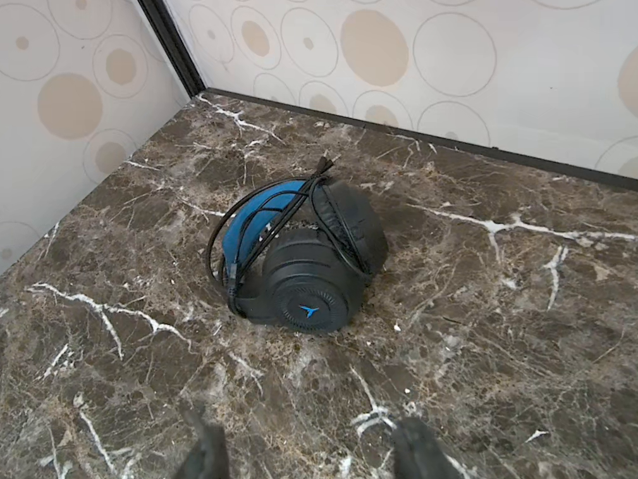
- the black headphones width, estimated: 16 cm.
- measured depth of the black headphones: 37 cm.
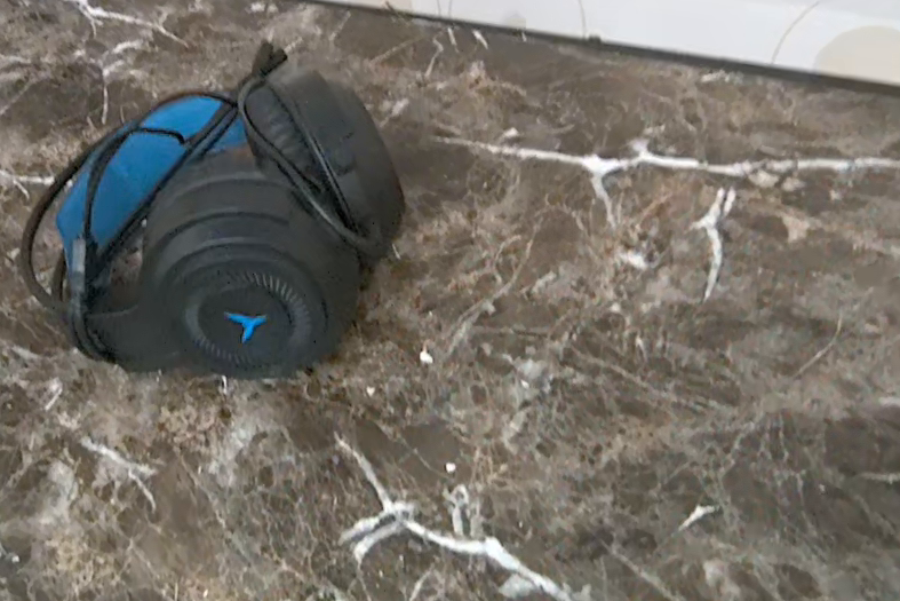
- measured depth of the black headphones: 32 cm.
